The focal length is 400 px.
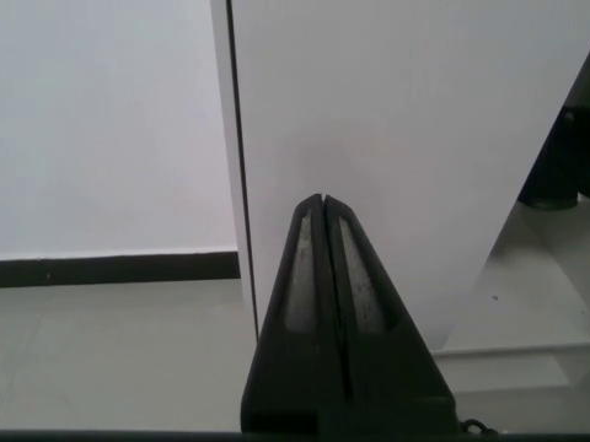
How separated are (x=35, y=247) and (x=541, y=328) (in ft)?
2.415

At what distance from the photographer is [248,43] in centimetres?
21.6

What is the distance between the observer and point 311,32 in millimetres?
216

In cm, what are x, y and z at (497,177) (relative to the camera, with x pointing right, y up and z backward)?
(15.0, 3.2, -30.2)

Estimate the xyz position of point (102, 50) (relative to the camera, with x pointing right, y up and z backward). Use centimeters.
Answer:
(-21.4, 18.9, -44.9)

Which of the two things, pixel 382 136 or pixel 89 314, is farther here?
pixel 89 314

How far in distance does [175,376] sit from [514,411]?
0.482m

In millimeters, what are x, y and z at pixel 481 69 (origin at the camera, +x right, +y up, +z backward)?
(111, 90, -242)

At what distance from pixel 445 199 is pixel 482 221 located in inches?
1.83

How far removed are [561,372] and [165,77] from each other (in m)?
0.669

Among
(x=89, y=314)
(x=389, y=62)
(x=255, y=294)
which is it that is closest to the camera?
(x=389, y=62)

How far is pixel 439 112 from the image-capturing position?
25.8cm

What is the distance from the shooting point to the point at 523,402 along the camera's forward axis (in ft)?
1.884

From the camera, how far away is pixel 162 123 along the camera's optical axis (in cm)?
51.1

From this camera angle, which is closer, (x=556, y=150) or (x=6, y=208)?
(x=556, y=150)

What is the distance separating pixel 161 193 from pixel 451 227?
40.9 centimetres

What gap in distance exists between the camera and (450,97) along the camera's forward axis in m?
0.252

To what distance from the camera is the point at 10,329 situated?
0.627 meters

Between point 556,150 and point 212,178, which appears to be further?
point 212,178

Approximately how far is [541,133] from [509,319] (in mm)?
319

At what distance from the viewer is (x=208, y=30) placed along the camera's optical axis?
44.1 centimetres

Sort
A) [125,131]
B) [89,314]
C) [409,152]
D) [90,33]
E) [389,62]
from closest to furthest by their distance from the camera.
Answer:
[389,62]
[409,152]
[90,33]
[125,131]
[89,314]

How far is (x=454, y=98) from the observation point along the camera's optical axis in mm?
253
